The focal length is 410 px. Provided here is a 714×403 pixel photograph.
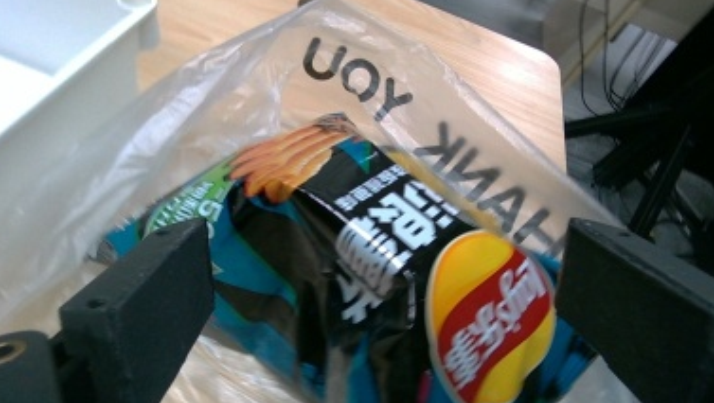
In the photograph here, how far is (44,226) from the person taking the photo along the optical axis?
5.98 inches

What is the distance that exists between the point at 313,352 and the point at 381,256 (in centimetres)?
7.2

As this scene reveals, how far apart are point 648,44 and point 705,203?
0.692 meters

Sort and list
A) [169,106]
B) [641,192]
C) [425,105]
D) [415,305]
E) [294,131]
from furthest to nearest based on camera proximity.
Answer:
[641,192] > [425,105] > [294,131] > [169,106] > [415,305]

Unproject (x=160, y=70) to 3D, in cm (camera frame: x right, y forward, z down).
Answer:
(-14.2, 29.3, -9.4)

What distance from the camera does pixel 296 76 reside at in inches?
10.80

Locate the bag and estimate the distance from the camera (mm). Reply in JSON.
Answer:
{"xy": [63, 201], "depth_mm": 157}

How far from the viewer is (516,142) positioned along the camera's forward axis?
0.749 feet

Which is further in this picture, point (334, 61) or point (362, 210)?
point (334, 61)

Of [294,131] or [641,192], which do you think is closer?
[294,131]

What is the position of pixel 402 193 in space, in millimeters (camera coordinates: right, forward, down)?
(16, 148, -3)

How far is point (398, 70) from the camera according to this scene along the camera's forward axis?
0.265 metres

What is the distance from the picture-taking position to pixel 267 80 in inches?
9.88

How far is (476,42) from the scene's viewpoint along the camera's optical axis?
43.1 cm

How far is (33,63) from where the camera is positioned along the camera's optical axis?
263mm

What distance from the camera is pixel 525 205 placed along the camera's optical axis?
0.236 m

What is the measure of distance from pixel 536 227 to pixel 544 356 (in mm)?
107

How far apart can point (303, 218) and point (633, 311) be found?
0.101 metres
